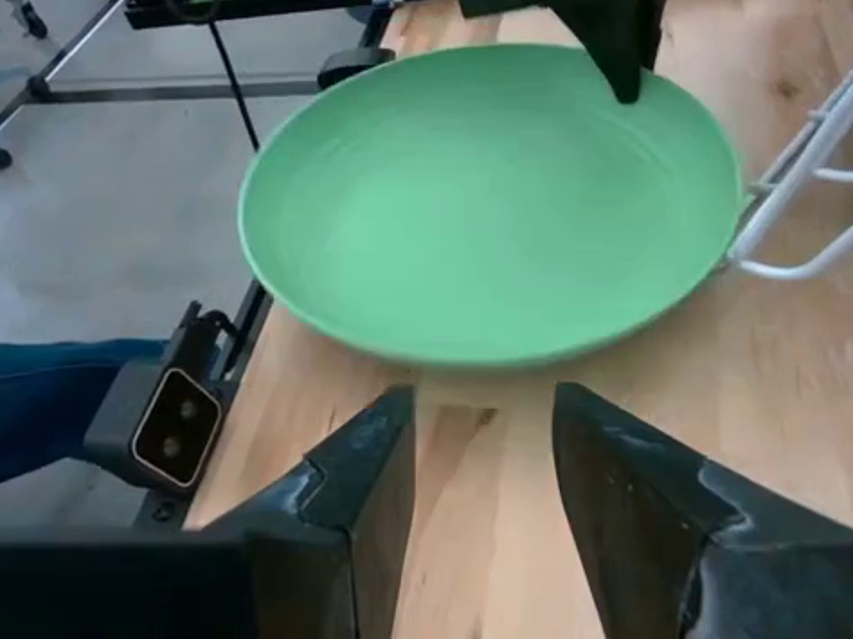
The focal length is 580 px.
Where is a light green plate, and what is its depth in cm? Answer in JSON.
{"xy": [490, 215], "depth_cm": 33.8}
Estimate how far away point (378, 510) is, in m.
0.07
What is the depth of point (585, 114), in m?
0.35
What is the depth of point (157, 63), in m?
1.98
